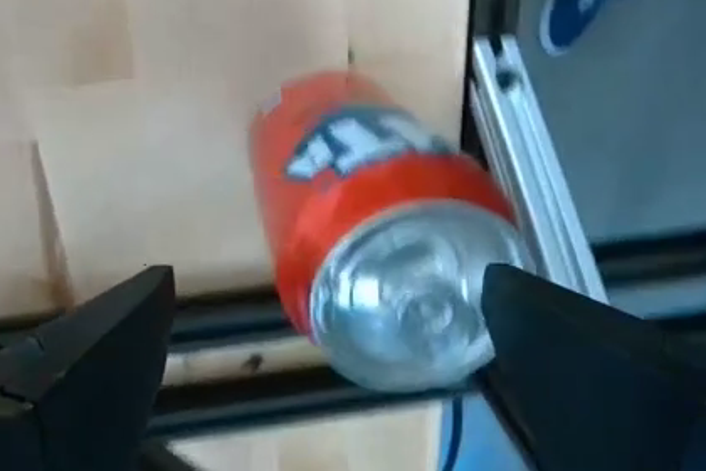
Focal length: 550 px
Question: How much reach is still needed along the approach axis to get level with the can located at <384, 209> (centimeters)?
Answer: Approx. 2.3 cm

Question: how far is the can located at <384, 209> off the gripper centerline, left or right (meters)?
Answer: 0.013 m to the right

